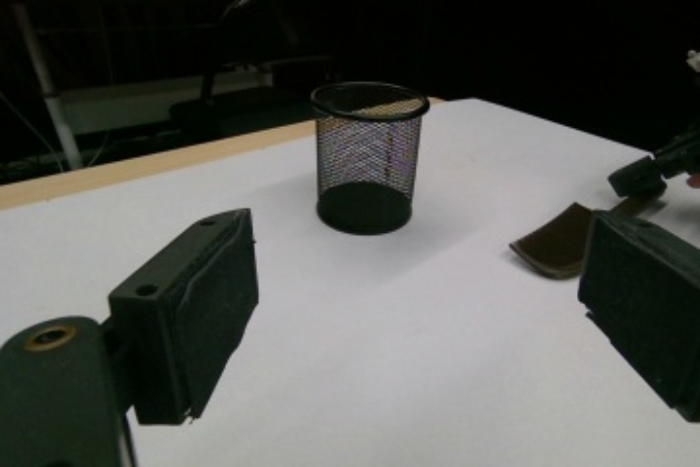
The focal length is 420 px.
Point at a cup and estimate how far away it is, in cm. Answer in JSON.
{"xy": [362, 189], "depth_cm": 32.0}
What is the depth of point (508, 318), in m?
0.273
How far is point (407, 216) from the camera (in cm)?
35.7
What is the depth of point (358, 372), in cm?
23.0
